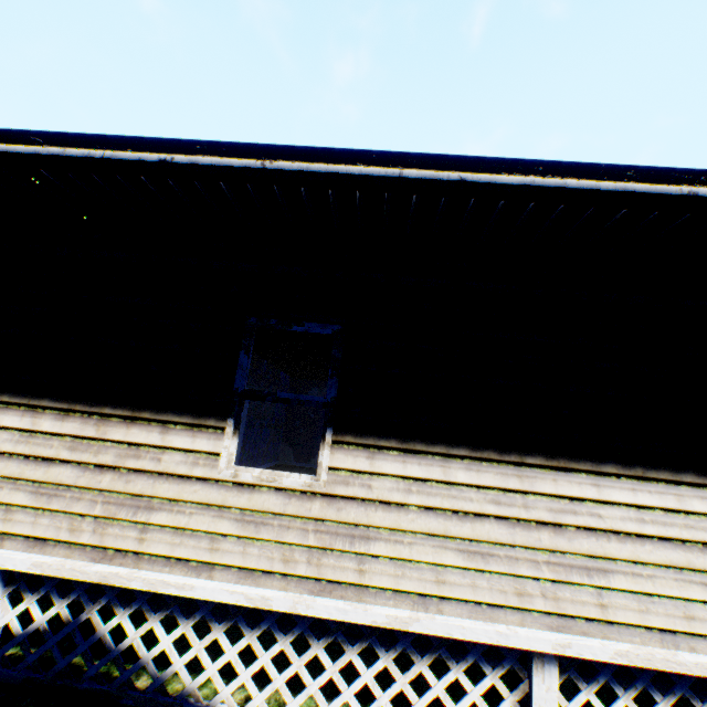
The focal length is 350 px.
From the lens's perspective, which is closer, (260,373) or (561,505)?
(561,505)

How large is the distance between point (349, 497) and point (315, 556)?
58cm

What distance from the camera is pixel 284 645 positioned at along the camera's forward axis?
10.2 feet

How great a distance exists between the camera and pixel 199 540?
3.26m

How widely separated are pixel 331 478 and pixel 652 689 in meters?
3.15

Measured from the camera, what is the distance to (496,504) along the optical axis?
320cm

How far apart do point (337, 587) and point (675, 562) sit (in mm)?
2916

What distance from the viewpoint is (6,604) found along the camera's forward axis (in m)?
3.31

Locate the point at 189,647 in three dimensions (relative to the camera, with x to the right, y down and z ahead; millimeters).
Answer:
(-1802, 3234, 3883)

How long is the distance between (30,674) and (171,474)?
6.80 feet

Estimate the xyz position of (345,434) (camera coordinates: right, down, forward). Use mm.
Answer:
(-80, 780, 3395)

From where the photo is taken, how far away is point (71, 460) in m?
3.47

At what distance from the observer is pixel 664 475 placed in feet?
10.4

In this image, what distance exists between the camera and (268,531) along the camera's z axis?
324cm

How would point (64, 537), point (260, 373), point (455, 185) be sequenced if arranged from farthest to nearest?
1. point (260, 373)
2. point (64, 537)
3. point (455, 185)

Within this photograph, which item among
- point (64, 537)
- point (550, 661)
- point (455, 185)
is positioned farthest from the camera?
point (64, 537)

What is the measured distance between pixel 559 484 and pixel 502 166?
273 centimetres

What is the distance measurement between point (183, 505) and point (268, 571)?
100 centimetres

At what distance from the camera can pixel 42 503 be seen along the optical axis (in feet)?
11.1

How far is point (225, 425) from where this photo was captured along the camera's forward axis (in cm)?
347

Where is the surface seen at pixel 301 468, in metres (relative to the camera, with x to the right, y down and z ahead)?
(-1.81, 3.99, 12.23)

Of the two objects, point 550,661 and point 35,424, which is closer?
point 550,661

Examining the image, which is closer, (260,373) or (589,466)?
(589,466)
